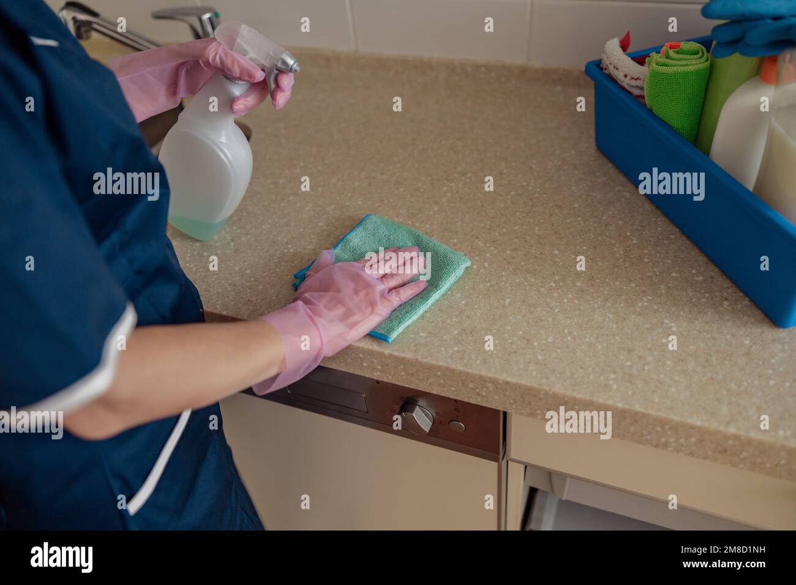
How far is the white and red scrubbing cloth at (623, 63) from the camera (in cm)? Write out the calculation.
Edge pixels: (612, 38), (642, 100)
Actual span ≈ 9.1 cm
Span in the image = √((642 - 612)² + (100 - 38)²) = 69 px
Focal length ≈ 620 px
Depth = focal length · actual span / span in the image = 620 · 9.1 / 69 = 81.8 cm
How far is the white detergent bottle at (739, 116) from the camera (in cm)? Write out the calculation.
Edge pixels: (776, 56), (744, 186)
Actual span ≈ 14.5 cm
Span in the image = √((776 - 744)² + (186 - 56)²) = 134 px
Depth = focal length · actual span / span in the image = 620 · 14.5 / 134 = 67.1 cm
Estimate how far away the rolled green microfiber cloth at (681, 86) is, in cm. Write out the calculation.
Edge pixels: (699, 43), (681, 136)
Actual span ≈ 11.3 cm
Span in the image = √((699 - 681)² + (136 - 43)²) = 95 px
Depth = focal length · actual span / span in the image = 620 · 11.3 / 95 = 73.7 cm
